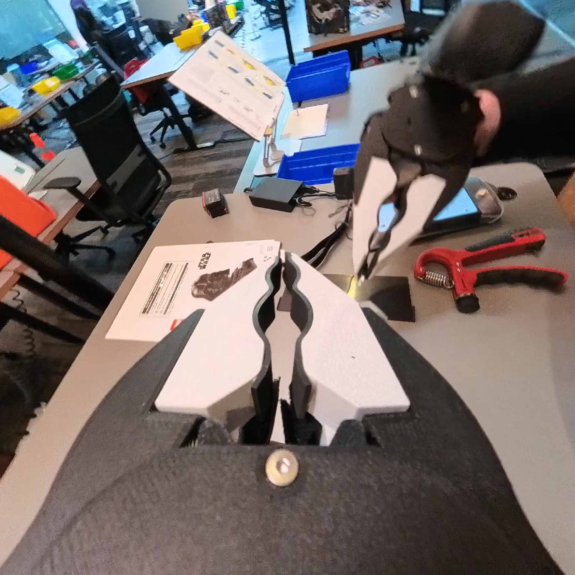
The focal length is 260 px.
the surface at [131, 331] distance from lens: 45.7 centimeters
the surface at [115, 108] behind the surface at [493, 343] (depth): 103.2 centimeters
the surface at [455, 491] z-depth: 4.7 centimeters
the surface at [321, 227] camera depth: 49.0 centimeters
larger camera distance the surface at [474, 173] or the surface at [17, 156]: The surface at [17, 156]
